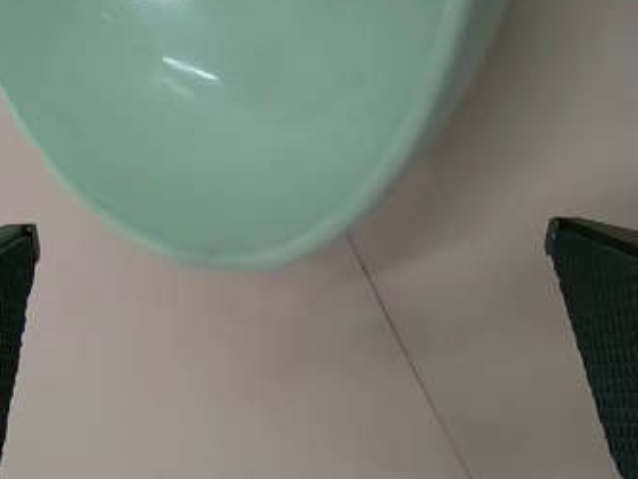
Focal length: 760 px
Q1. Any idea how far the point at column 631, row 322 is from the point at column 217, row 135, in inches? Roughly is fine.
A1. It's about 4 inches.

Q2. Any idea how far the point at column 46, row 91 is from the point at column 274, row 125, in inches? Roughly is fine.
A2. It's about 2 inches.

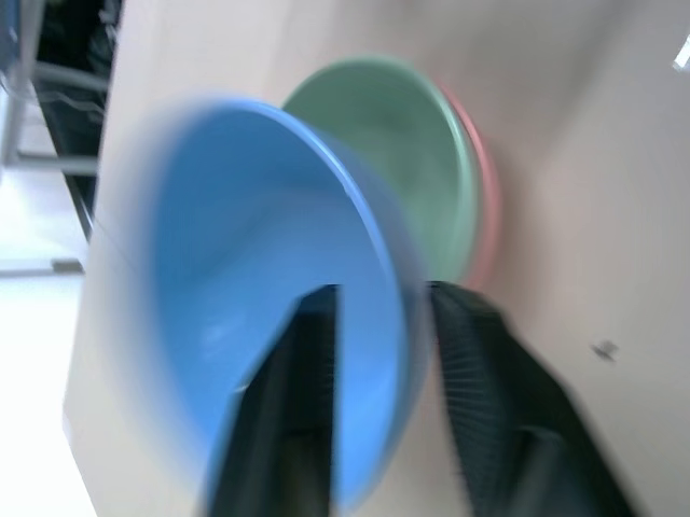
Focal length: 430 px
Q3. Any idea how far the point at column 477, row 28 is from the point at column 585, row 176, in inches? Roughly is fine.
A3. It's about 4 inches.

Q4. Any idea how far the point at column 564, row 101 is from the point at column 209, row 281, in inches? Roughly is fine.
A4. It's about 7 inches.

